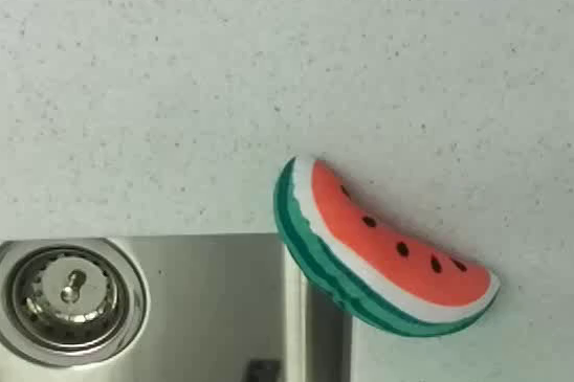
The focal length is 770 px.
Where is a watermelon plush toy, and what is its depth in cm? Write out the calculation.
Position in the image: (384, 260)
Opposite edges: (273, 196), (470, 324)
Apparent size = sqrt((470 - 273)^2 + (324 - 196)^2) = 235 px
Actual size ≈ 12.1 cm
Depth = focal length * actual size / apparent size = 770 * 12.1 / 235 = 39.6 cm
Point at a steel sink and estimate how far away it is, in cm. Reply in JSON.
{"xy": [199, 338], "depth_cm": 60.8}
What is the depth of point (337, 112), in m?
0.390
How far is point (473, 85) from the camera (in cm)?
39.3
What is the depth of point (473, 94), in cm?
39.6
